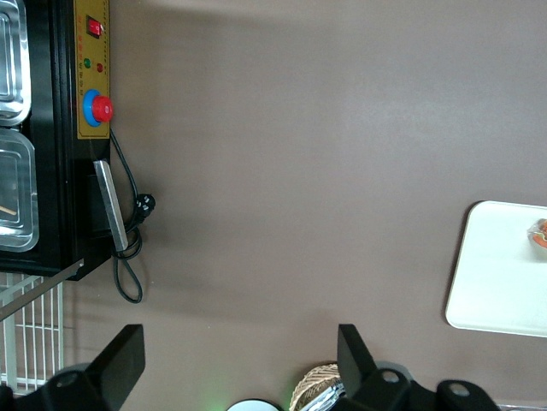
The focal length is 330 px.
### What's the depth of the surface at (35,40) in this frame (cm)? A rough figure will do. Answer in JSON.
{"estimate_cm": 41}

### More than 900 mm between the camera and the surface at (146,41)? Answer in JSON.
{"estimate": false}

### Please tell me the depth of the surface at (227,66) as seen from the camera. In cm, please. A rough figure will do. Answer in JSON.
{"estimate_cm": 56}

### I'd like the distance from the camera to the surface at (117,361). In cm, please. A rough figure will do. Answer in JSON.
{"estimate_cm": 11}

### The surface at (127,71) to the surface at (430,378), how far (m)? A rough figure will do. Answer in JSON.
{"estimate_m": 0.85}

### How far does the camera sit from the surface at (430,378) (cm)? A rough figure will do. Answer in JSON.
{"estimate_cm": 71}

